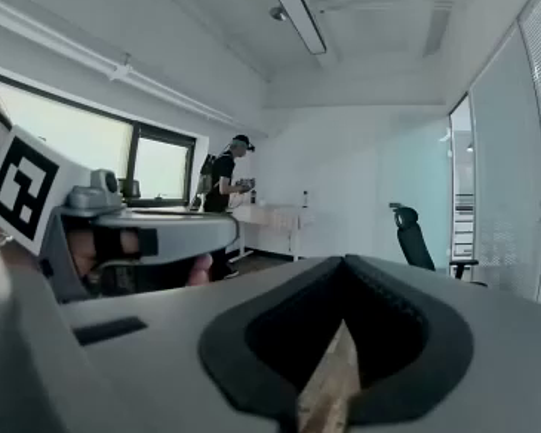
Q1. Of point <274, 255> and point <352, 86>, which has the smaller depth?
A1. Looking at point <274, 255> and point <352, 86>, the camera sits closer to point <352, 86>.

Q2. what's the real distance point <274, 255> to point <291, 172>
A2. The actual distance between point <274, 255> and point <291, 172> is close to 1.39 m.

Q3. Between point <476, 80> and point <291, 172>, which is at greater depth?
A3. Checking point <476, 80> against point <291, 172>, the farther from the camera turns out to be point <291, 172>.

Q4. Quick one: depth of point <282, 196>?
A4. The depth of point <282, 196> is 3.67 m.

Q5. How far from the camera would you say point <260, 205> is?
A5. Along the camera's viewing axis, point <260, 205> is 3.56 m out.

